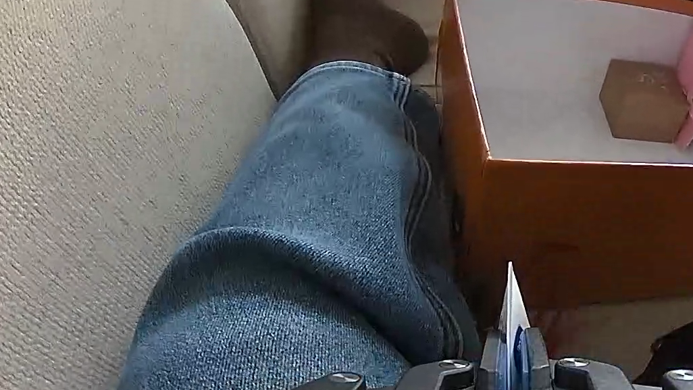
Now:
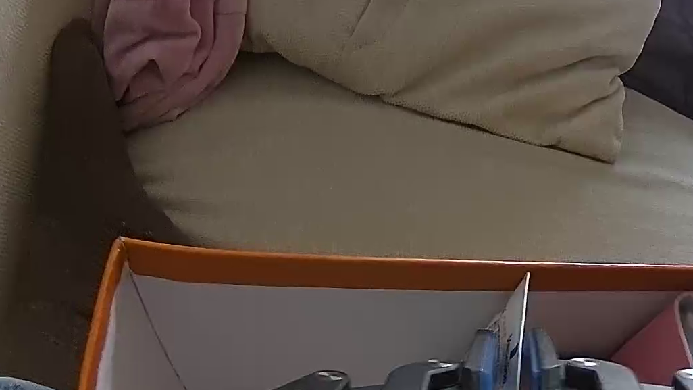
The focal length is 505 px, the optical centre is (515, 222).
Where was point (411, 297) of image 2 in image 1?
[575, 0]
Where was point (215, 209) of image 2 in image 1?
[436, 26]
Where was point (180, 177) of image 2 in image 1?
[408, 15]
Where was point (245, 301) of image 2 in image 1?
out of view
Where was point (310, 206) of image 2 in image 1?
hidden
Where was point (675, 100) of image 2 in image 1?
out of view
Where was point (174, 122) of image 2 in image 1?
out of view
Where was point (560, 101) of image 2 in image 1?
out of view
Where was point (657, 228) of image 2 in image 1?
out of view
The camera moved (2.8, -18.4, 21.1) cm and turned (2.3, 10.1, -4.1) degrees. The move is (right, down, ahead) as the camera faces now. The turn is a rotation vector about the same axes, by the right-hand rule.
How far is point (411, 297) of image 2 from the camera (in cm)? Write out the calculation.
In image 1: (575, 0)
Lens distortion: too large to triangulate
Depth by eye ≈ 16.9 cm
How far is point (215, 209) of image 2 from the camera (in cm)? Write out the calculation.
In image 1: (436, 26)
Lens distortion: too large to triangulate
Depth by eye ≈ 26.6 cm
